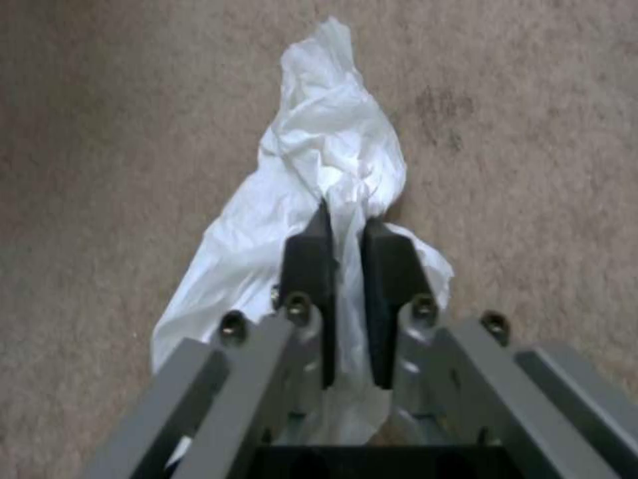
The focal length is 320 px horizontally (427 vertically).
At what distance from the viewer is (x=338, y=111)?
0.458 ft

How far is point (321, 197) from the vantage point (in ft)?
0.441

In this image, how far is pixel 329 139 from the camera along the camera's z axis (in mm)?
138

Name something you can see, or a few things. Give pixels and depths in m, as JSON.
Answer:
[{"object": "white paper", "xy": [325, 179], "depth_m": 0.134}]

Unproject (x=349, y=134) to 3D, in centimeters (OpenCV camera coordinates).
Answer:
(1.3, -3.4, 13.9)

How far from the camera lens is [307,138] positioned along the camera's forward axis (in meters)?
0.139

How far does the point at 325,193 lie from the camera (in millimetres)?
133

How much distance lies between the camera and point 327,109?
5.49 inches

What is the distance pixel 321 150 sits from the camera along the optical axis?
13.8 cm

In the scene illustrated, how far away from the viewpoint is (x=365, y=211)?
0.431ft

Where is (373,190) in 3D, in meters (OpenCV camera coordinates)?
(0.022, -0.015, 0.134)
